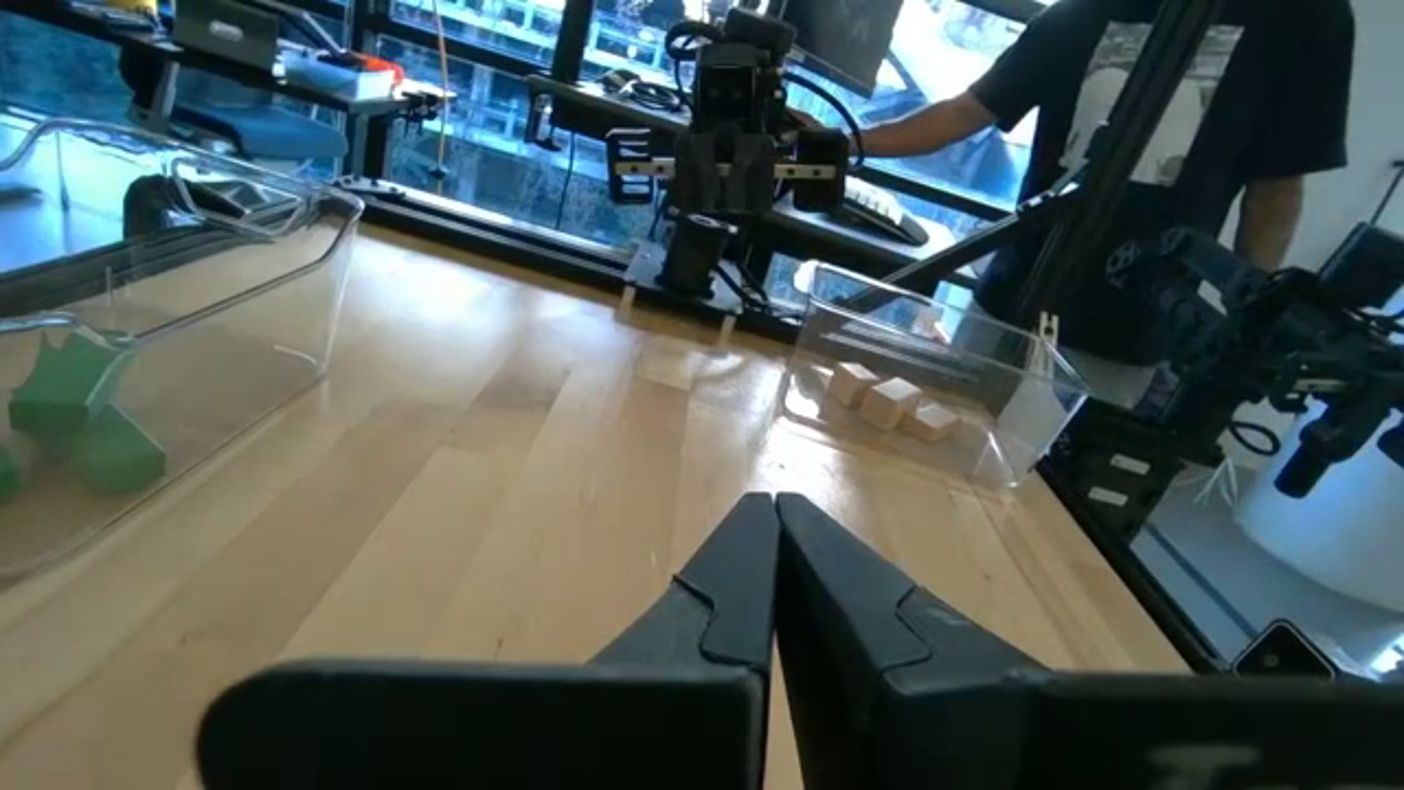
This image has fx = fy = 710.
* **the green block near x=119, y=457 width:** 3.4 cm
* **which nearer the small plain tan wooden block near x=856, y=380 or the green block near x=119, y=457:** The green block
* **Euclidean distance the small plain tan wooden block near x=856, y=380 to the green block near x=119, y=457:** 49.1 cm
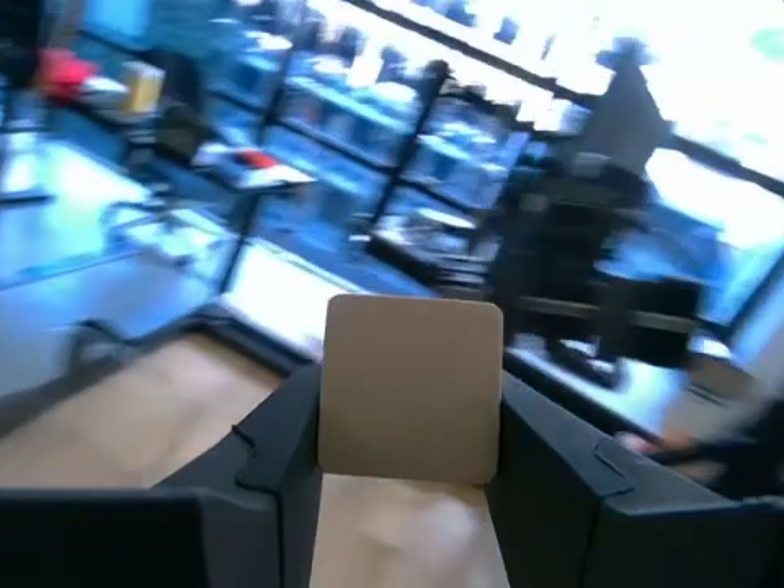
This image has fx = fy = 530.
* **the small plain tan wooden block near x=414, y=348 width:** 2.9 cm
